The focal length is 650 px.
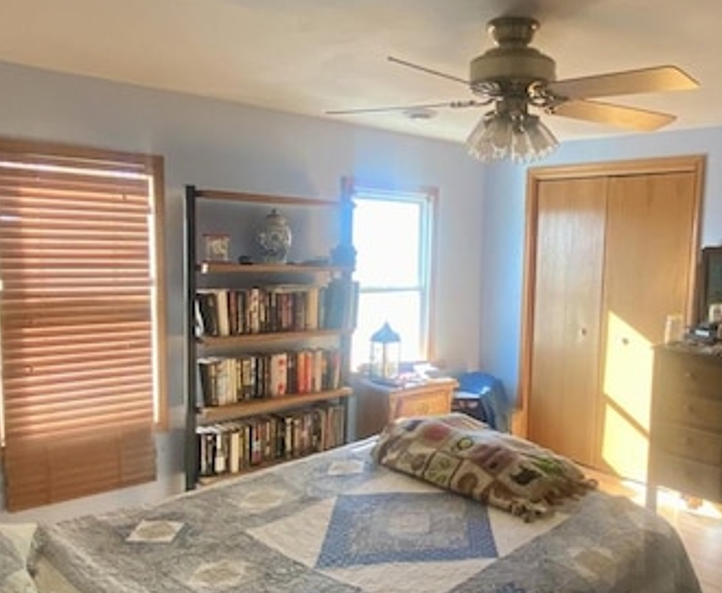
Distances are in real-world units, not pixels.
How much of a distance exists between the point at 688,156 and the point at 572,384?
1654mm

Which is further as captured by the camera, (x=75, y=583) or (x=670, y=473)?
(x=670, y=473)

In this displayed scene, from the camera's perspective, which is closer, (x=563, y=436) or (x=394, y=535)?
(x=394, y=535)

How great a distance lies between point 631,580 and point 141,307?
244cm

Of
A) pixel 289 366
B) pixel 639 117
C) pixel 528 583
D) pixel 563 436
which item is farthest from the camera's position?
pixel 563 436

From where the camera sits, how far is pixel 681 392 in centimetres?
336

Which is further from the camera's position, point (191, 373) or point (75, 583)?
point (191, 373)

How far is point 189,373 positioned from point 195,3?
1.83 metres

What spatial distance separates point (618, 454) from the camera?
13.8ft

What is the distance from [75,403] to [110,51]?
5.22 ft

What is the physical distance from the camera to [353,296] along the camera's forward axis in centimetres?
379

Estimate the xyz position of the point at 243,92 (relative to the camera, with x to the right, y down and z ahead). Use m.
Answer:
(-0.57, -1.01, 3.20)

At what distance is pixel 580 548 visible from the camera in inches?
72.5

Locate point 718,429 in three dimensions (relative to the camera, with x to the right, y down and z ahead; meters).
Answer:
(1.80, 0.66, 3.22)

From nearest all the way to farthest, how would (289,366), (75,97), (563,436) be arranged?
(75,97), (289,366), (563,436)

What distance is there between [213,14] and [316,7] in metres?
0.35

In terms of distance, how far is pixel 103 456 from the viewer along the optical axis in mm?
3200

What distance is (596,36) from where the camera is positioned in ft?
7.00

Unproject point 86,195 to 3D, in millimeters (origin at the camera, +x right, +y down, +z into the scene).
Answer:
(-1255, -470, 3036)

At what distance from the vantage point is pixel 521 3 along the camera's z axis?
186 centimetres

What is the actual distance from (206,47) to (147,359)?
1588 millimetres

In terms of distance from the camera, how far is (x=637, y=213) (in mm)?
3984

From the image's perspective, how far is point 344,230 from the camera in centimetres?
384
